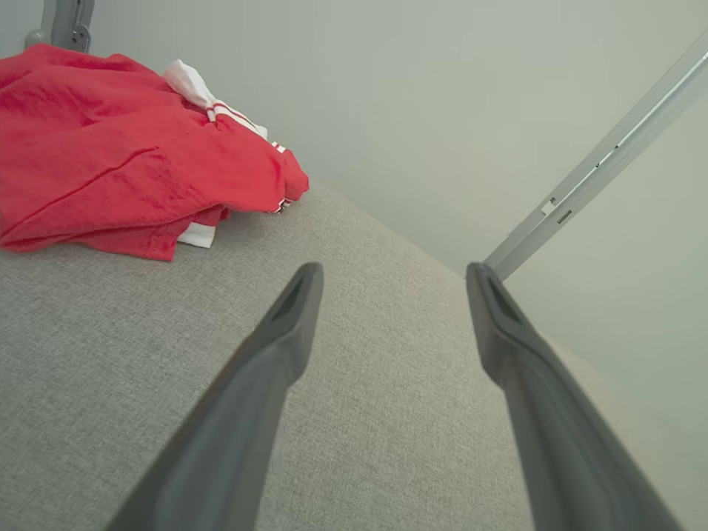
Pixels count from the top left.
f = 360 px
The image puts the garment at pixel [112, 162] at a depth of 22.6 cm.
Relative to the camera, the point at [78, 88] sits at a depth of 24.9 cm.
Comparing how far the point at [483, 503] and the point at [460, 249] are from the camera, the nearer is the point at [483, 503].
